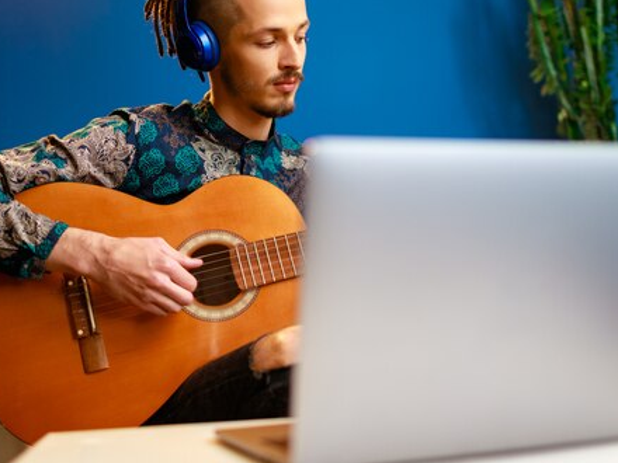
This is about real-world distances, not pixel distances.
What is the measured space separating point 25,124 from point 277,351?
169 cm

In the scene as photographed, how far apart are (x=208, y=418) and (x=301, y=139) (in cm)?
165

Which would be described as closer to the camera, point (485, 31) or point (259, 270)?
point (259, 270)

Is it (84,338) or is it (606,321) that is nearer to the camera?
(606,321)

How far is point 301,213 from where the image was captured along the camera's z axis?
5.38 ft

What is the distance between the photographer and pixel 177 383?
1381 mm

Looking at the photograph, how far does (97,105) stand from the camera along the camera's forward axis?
2673 millimetres

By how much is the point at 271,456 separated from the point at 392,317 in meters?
0.13

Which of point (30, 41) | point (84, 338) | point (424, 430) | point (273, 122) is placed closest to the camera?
point (424, 430)

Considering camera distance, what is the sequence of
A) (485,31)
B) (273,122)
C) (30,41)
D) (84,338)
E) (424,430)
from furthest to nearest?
(485,31), (30,41), (273,122), (84,338), (424,430)

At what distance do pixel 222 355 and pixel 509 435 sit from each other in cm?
84

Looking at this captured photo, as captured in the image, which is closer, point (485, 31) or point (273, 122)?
point (273, 122)

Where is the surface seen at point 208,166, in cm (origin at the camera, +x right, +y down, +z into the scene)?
(-21, -13, 174)

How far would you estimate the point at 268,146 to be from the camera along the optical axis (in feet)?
6.05

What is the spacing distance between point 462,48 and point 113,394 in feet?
7.06

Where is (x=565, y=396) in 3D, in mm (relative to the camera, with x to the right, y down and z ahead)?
(178, 115, 595)

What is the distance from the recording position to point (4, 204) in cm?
144

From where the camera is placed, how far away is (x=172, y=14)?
76.9 inches

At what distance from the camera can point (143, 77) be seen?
271 cm

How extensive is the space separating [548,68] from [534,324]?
2.46 m

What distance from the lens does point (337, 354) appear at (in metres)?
0.51

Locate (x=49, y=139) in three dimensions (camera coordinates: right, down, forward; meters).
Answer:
(-0.49, -0.17, 1.58)

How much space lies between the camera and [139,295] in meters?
1.36
